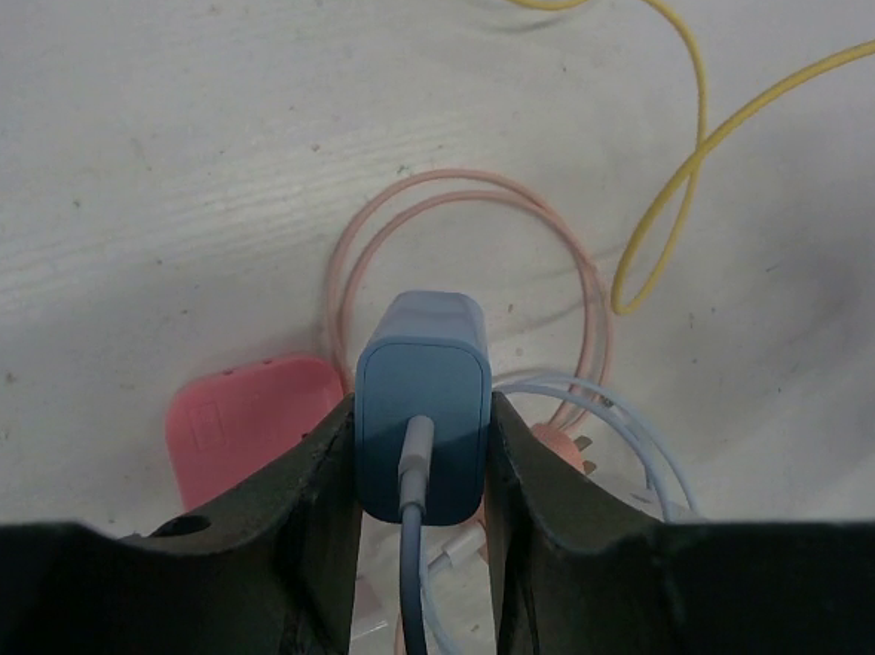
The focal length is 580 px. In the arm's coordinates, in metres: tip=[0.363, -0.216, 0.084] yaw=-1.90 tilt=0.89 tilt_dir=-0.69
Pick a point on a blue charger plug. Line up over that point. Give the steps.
Blue charger plug: pixel (424, 395)
Spot straight below the gripper: (427, 398)
Error right in the picture ≈ -0.012 m
Error up in the picture ≈ 0.007 m
Picture right, in the arm's axes = (cos(yaw), sin(yaw)) = (cos(-1.90), sin(-1.90)) = (-0.323, -0.946)
Picture up, in the arm's axes = (-sin(yaw), cos(yaw)) = (0.946, -0.323)
Move = error right · picture right + error up · picture up = -0.012 · (-0.323, -0.946) + 0.007 · (0.946, -0.323) = (0.010, 0.009) m
New position = tip + move = (0.363, -0.216) + (0.010, 0.009) = (0.373, -0.207) m
Length of the move = √(0.010² + 0.009²) = 0.013 m
Lined up already (within 0.02 m)? 0.013 < 0.02, so yes
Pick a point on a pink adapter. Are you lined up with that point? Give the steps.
Pink adapter: pixel (250, 424)
Spot straight below the gripper: (427, 398)
Error right in the picture ≈ -0.039 m
Error up in the picture ≈ -0.015 m
Picture right, in the arm's axes = (cos(yaw), sin(yaw)) = (cos(-1.90), sin(-1.90)) = (-0.323, -0.946)
Picture up, in the arm's axes = (-sin(yaw), cos(yaw)) = (0.946, -0.323)
Move = error right · picture right + error up · picture up = -0.039 · (-0.323, -0.946) + (-0.015) · (0.946, -0.323) = (-0.002, 0.042) m
New position = tip + move = (0.363, -0.216) + (-0.002, 0.042) = (0.361, -0.174) m
Length of the move = √((-0.002)² + 0.042²) = 0.042 m
Lined up (within 0.02 m)? 0.042 ≥ 0.02, so no
